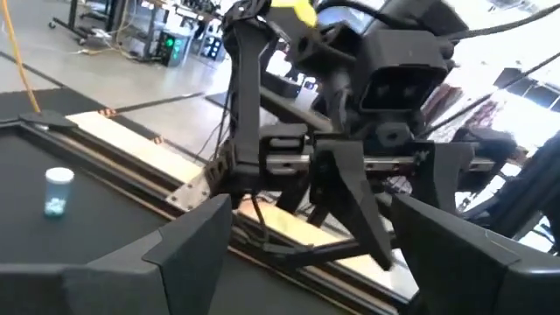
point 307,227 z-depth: 59 cm
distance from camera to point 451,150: 19 cm
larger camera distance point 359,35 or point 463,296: point 359,35
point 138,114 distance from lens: 262 cm
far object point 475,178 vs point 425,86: point 475,178
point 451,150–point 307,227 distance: 43 cm
